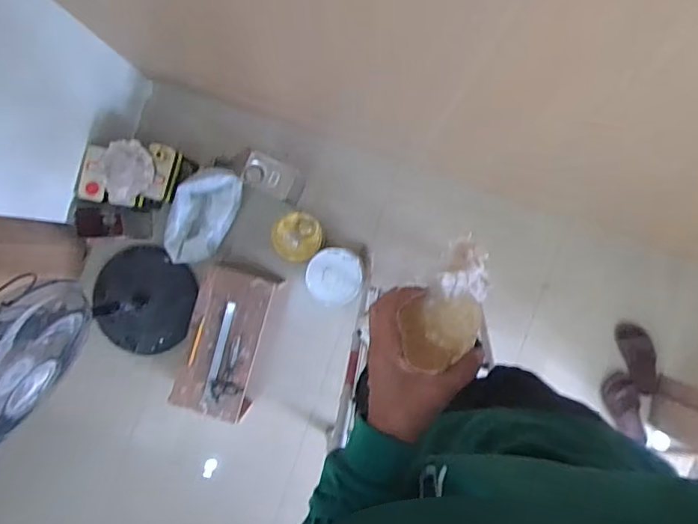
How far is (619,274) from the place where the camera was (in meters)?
1.841

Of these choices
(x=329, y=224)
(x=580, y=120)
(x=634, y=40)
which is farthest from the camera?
(x=329, y=224)

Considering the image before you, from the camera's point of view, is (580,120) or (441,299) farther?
(580,120)

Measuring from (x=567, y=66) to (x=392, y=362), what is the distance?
58.33 inches

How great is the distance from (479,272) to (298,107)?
4.613ft

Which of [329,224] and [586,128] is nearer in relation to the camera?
[586,128]

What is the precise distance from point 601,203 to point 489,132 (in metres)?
0.436

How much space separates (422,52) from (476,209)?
553mm

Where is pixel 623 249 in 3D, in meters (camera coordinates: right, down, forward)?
(0.907, -0.041, 1.819)

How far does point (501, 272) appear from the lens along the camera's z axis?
1869 millimetres

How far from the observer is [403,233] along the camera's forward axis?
1905 millimetres

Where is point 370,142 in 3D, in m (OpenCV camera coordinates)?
(0.076, -0.424, 1.898)

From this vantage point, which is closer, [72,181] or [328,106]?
[72,181]

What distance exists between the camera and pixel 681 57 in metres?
1.551

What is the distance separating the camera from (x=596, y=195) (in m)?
1.791

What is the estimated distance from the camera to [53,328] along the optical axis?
3.610ft

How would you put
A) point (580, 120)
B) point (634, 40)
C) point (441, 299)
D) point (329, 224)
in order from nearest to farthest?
point (441, 299), point (634, 40), point (580, 120), point (329, 224)

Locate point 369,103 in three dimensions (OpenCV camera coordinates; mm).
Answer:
(70, -540, 1824)

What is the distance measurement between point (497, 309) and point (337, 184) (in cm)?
72.0

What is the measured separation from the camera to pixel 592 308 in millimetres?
1874

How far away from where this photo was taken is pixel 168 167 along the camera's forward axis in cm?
167.4

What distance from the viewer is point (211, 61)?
1.717 metres

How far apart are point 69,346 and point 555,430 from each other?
40.44 inches
